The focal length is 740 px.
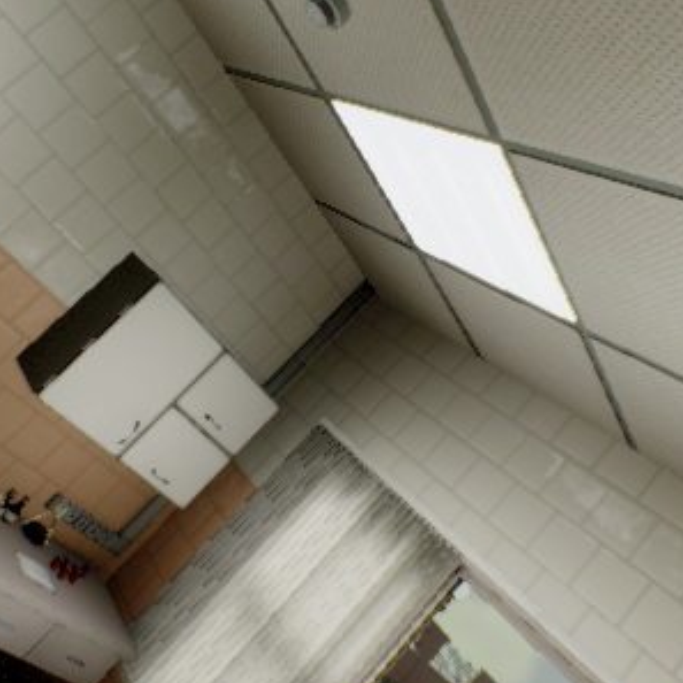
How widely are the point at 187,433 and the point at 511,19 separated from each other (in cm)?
294

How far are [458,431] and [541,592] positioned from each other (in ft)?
3.12

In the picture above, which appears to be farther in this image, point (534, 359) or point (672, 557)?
point (534, 359)

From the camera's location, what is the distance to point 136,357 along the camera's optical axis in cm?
370

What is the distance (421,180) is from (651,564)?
6.30ft

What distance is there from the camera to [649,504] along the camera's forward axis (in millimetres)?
3528

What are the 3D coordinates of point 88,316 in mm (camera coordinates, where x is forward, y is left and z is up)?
(3687, 1289, 149)

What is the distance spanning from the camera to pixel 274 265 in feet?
14.7

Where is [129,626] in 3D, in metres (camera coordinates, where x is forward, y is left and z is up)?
(4.31, 1.19, -1.54)

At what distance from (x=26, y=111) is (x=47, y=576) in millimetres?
2315

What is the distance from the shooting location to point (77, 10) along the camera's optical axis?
126 inches

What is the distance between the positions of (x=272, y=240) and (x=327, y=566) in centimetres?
183

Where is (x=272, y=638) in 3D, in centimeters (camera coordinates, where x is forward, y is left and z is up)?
(384, 35, -141)

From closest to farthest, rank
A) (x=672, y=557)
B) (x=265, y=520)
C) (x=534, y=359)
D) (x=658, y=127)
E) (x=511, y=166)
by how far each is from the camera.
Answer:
(x=658, y=127) → (x=511, y=166) → (x=672, y=557) → (x=534, y=359) → (x=265, y=520)

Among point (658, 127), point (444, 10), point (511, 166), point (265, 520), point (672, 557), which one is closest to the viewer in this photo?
point (658, 127)

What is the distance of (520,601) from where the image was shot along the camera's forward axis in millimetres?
3426

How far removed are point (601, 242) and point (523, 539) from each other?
1.84 meters

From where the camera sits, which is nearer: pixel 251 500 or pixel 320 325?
pixel 251 500

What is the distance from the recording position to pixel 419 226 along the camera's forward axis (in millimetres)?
3405

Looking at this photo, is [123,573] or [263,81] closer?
[263,81]

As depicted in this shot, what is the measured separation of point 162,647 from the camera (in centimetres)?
419

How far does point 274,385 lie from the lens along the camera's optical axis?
482 cm

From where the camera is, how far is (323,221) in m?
4.54
